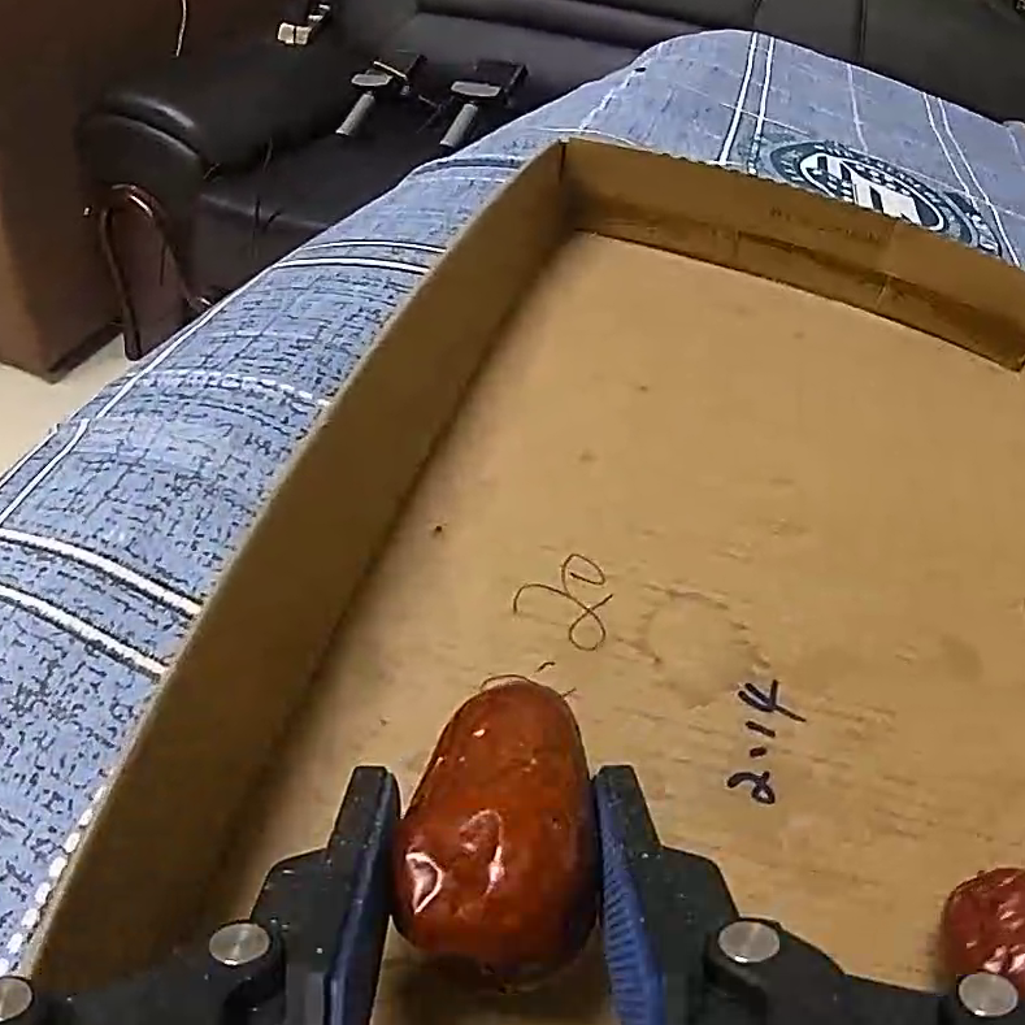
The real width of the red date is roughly 1.1 inches.
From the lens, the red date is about 3.9 inches away.
